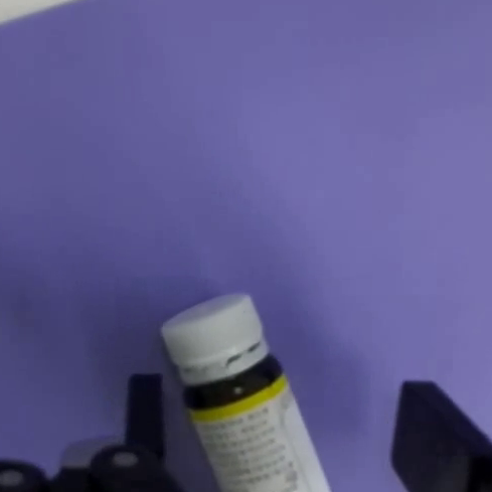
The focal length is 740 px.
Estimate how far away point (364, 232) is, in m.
0.176
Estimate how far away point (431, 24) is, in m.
0.166
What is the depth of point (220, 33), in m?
0.168
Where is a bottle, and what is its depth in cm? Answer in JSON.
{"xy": [273, 475], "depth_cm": 16.1}
